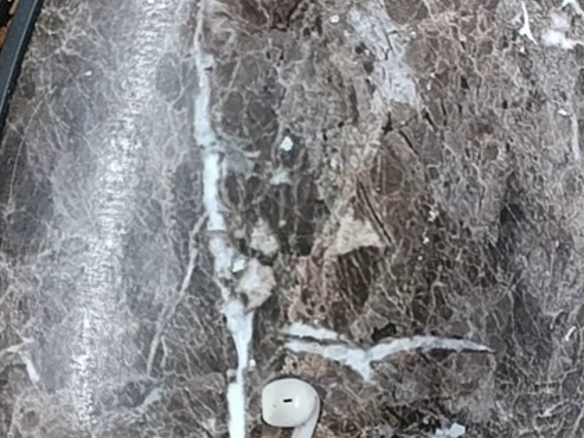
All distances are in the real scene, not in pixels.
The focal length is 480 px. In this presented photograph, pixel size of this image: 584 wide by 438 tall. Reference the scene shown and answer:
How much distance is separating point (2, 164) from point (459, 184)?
15.6 cm

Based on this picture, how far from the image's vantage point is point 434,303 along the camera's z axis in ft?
0.498

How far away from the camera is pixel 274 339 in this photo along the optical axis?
147 mm

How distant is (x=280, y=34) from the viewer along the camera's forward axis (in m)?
0.152

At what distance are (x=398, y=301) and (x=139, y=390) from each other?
0.089 m

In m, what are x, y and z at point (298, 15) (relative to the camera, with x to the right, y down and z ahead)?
(0.001, -0.069, 0.153)

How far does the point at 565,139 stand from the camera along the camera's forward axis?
0.522 ft

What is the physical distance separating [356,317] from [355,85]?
76mm

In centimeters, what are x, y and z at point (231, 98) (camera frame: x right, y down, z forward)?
(-2.0, -3.9, 15.0)

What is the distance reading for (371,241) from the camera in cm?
15.1

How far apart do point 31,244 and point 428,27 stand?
0.156 meters

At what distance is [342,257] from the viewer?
0.150m

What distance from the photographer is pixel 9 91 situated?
144mm

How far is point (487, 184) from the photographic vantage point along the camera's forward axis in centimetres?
15.5

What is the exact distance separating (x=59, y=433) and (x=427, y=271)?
5.42 inches

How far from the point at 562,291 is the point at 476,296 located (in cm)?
3.8

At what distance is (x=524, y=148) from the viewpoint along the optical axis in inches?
6.20

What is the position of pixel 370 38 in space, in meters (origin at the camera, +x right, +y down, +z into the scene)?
(0.026, -0.062, 0.155)
